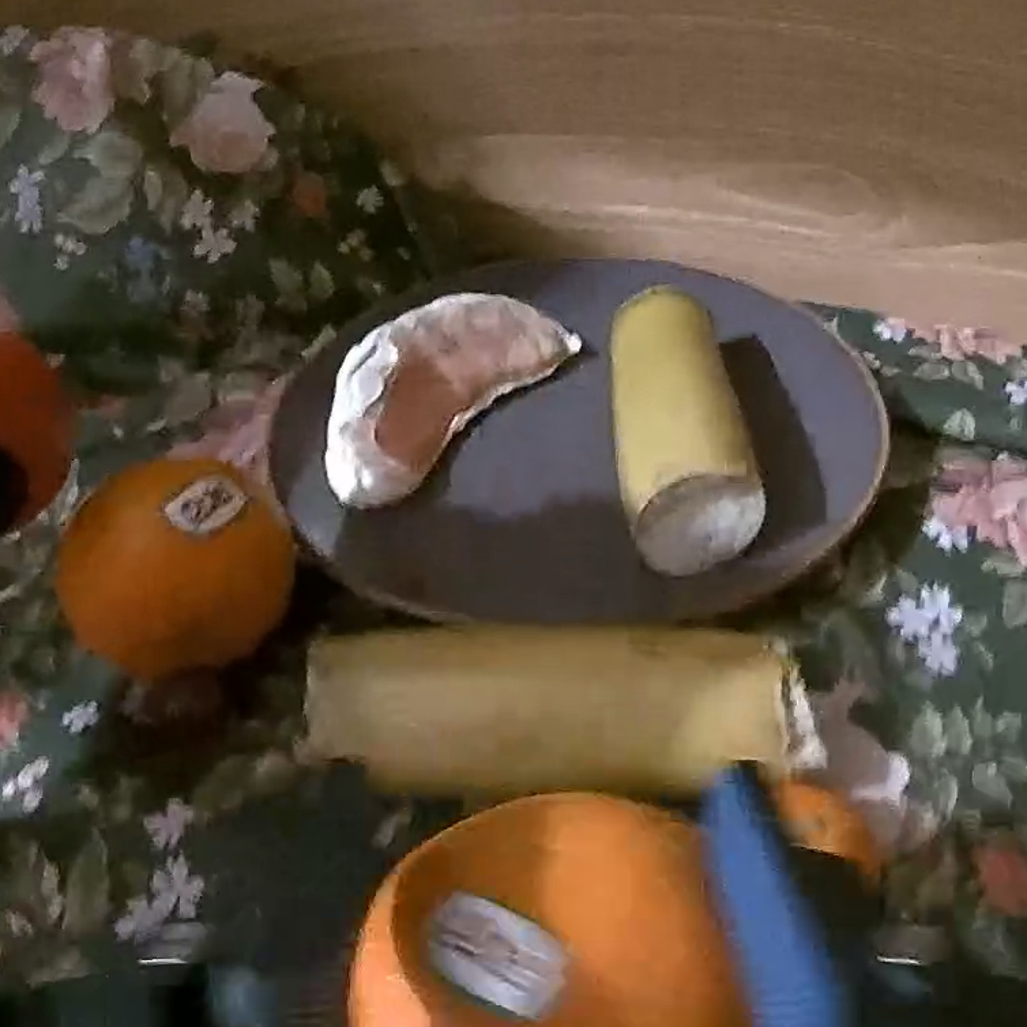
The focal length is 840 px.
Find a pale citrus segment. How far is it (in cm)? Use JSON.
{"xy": [427, 392], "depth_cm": 26.5}
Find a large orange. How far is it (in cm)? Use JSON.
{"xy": [549, 985], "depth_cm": 9.9}
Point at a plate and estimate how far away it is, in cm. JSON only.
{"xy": [535, 535], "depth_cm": 23.5}
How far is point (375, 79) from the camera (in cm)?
32.6
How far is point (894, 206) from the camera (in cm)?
29.1
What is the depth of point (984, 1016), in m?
0.07
